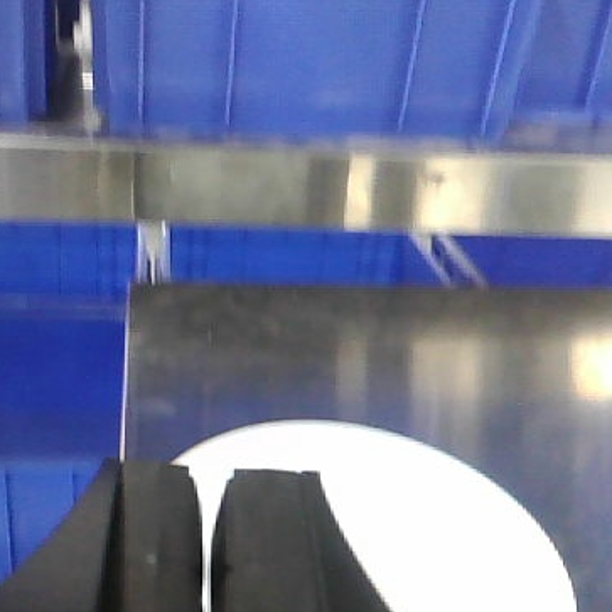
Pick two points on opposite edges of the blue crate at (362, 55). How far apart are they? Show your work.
Physical size ≈ 32.7 cm
Opposite edges: (95, 55), (526, 55)
Apparent size = 526 − 95 = 431 px
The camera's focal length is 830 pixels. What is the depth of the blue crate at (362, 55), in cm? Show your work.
Depth = focal length × physical size / apparent size = 830 × 32.7 / 431 = 63.0 cm
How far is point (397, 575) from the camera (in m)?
0.371
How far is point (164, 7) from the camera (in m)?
0.611
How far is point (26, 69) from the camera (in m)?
0.586
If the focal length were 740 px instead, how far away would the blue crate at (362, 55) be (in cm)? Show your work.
Depth = focal length × physical size / apparent size = 740 × 32.7 / 431 = 56.1 cm
